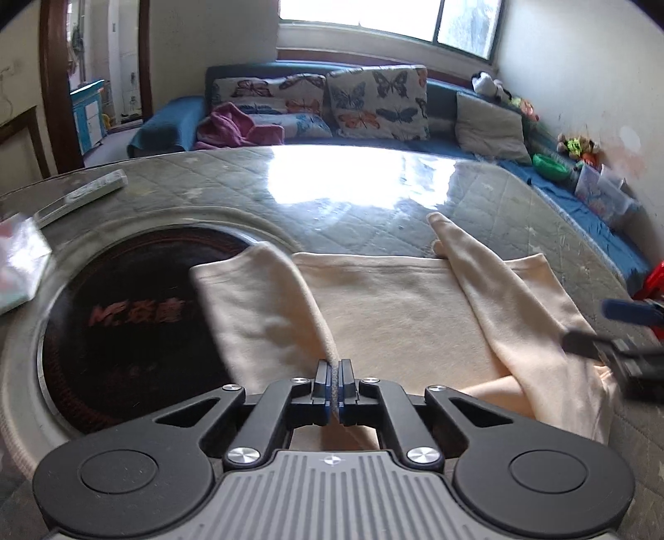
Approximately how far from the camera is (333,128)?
1.52 m

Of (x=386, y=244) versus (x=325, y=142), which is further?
(x=325, y=142)

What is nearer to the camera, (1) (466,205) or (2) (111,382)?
(2) (111,382)

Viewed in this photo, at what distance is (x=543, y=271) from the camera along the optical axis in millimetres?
281

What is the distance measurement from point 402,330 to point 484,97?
230.3cm

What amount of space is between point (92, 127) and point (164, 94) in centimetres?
156.2

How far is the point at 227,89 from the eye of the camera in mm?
1311

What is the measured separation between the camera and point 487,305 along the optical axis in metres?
0.24

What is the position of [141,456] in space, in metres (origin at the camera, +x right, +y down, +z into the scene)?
(-0.043, 0.037, 0.051)

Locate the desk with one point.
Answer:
(374,195)

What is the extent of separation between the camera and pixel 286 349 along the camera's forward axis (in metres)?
0.18

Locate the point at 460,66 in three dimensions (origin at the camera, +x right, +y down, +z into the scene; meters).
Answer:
(1.162, -2.060, 2.085)

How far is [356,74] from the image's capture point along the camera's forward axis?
1.41m

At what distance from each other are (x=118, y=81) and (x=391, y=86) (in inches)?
138.64

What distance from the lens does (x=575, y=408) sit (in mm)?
153

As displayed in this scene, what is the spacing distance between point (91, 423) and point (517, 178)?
0.73m

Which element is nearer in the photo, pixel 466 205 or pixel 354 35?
pixel 466 205

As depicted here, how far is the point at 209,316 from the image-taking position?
0.21 meters
